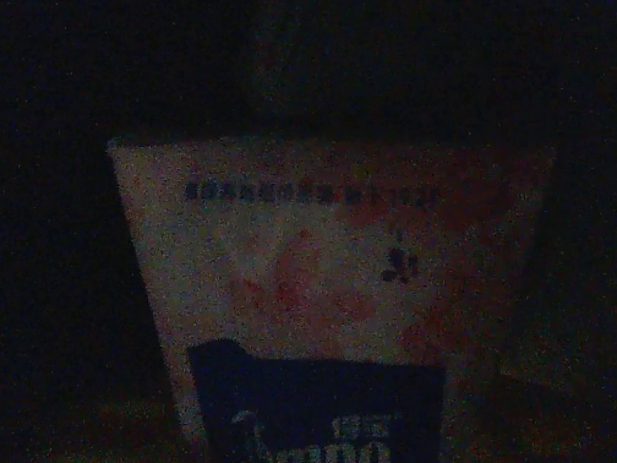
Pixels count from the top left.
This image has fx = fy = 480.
Query: Next, the distance between the point at (312, 441) and the small pale box at (334, 270). In cm, please. Round it.
Result: 2 cm
Query: Where along the depth axis is the small pale box at (334, 270), counting from the camera? In cm, please. Round it.
Result: 5 cm
Query: Taking depth into account, what's the distance between the point at (403, 234) and the point at (611, 423)? In cm, please. Round it.
Result: 4 cm
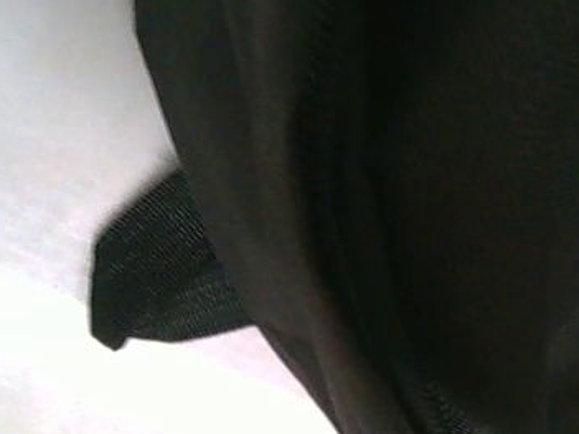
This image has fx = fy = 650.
Query: Next, the distance between the point at (210, 372) and the black strap at (160, 263). In cm, please. Round it.
Result: 4 cm
Query: Where along the depth axis is the black strap at (160, 263), counting from the camera? In cm, please. Round it.
Result: 19 cm
Query: Taking depth into account, what's the distance between the point at (551, 127) and the point at (47, 146)? In cm, please. Round it.
Result: 13 cm
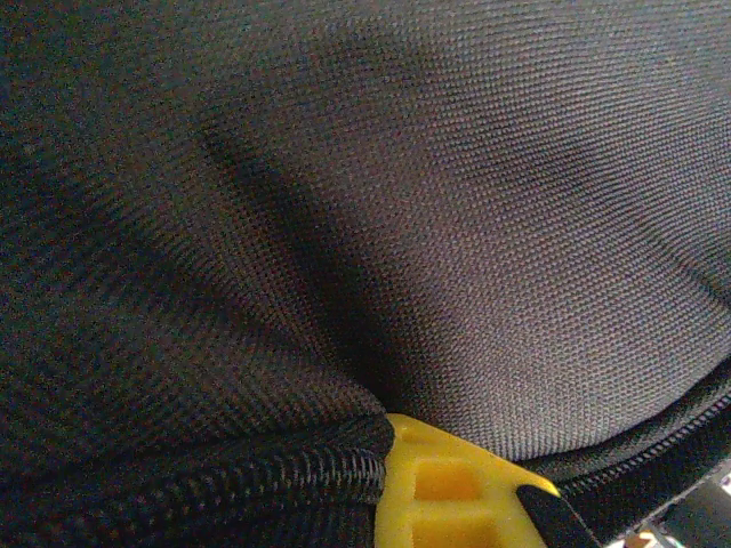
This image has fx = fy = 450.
Query: Next, the distance between the point at (171, 386) and the point at (478, 290). In cm, please. Round it.
Result: 6 cm
Query: Where along the depth axis is the point at (209, 418), counting from the camera? In cm, please. Round it.
Result: 6 cm
Query: Taking depth into account, what's the distance between the point at (581, 305) and the zip at (229, 480)? In cm, please. Round it.
Result: 8 cm
